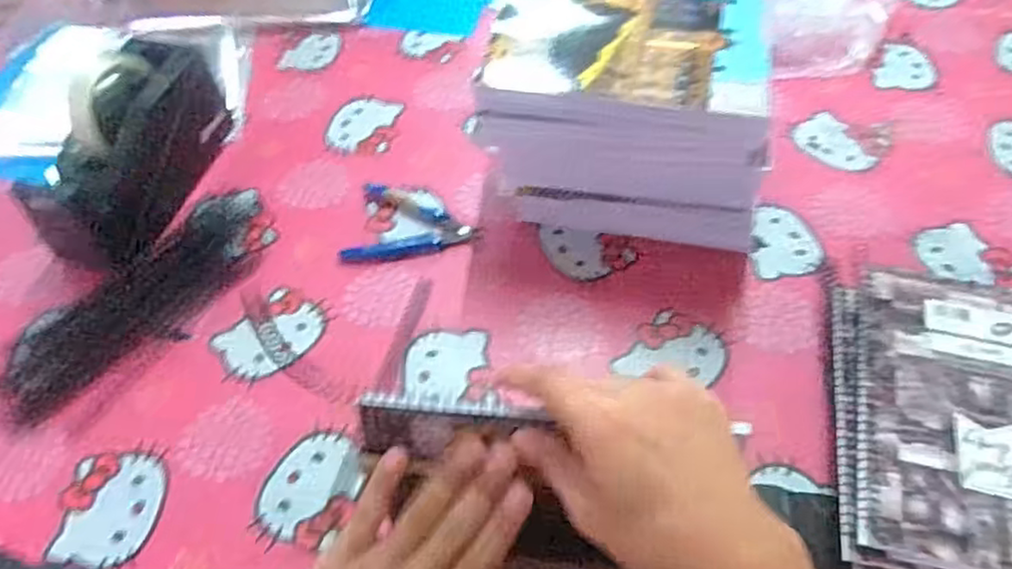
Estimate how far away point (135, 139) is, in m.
0.558
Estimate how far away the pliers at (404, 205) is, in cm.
60.6
